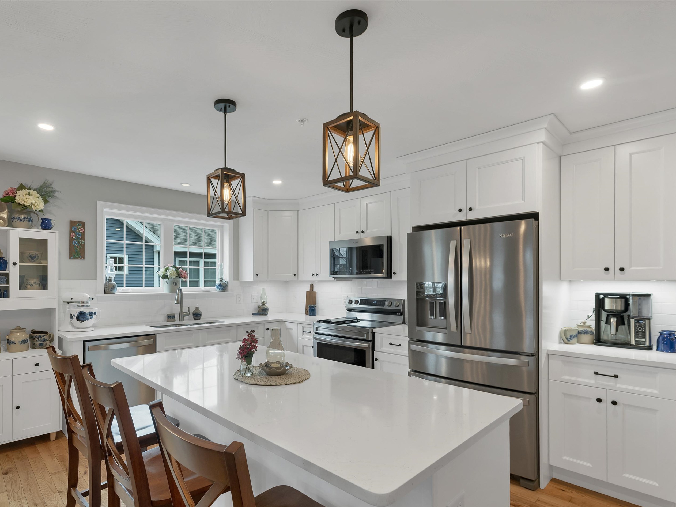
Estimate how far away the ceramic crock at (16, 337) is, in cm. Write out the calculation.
Edge pixels: (17, 326), (17, 352)
True span ≈ 22.7 cm
Apparent span = 352 - 326 = 26 px
Focal length ≈ 340 px
Depth = focal length · true span / apparent span = 340 · 22.7 / 26 = 296.8 cm
